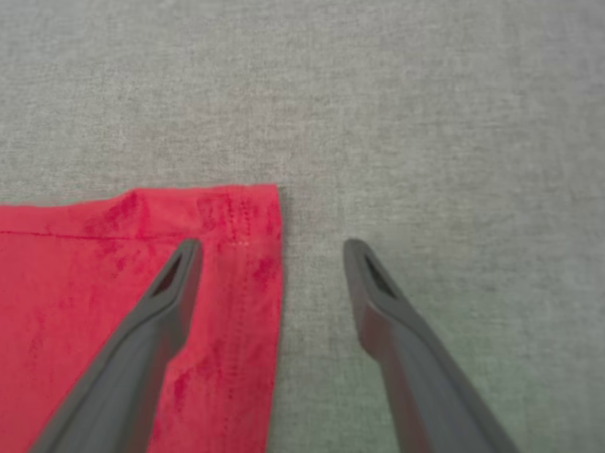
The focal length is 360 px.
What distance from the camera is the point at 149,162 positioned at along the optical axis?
14.1 centimetres

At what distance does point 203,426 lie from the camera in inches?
4.27

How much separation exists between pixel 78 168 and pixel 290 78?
0.321ft

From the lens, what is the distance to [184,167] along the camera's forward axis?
0.138 m

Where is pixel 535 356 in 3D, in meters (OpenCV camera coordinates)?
(0.069, 0.039, 0.110)

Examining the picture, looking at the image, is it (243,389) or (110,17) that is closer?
(243,389)

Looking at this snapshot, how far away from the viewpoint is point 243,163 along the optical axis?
13.6cm

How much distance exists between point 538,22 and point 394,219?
10.2 cm

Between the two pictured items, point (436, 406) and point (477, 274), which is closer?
point (436, 406)

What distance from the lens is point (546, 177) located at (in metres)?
0.125

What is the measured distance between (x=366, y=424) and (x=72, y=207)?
5.33 inches

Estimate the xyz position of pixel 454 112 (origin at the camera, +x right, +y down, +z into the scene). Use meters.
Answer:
(0.055, -0.042, 0.135)

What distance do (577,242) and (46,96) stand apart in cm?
22.7

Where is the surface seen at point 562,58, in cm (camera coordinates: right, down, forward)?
(9.7, -6.3, 13.9)

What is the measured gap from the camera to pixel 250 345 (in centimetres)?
11.5

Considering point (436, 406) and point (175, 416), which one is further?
point (175, 416)

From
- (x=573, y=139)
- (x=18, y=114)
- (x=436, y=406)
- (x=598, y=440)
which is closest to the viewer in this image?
(x=436, y=406)

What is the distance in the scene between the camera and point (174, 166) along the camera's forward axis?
139mm

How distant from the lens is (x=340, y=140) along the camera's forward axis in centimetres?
13.6

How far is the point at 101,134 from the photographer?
0.487ft

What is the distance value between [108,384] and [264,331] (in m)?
0.061

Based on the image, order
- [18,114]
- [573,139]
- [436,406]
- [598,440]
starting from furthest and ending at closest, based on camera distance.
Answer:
[18,114], [573,139], [598,440], [436,406]
